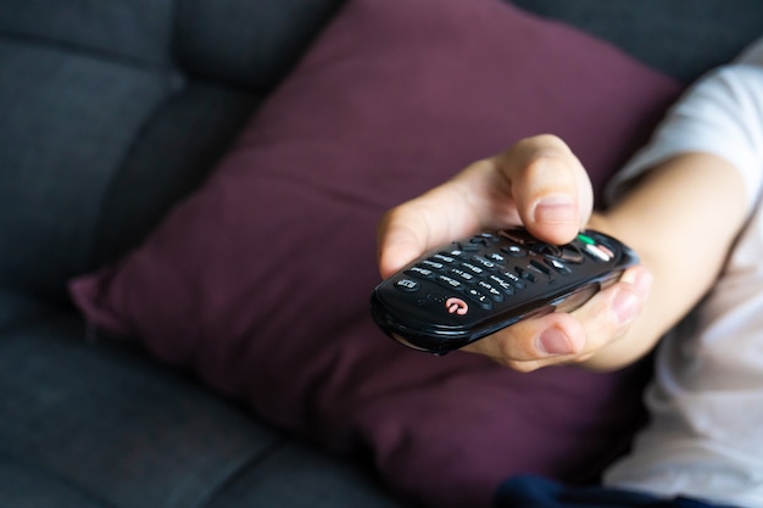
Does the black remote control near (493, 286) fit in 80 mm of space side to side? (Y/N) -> Y
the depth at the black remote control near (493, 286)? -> 624 mm
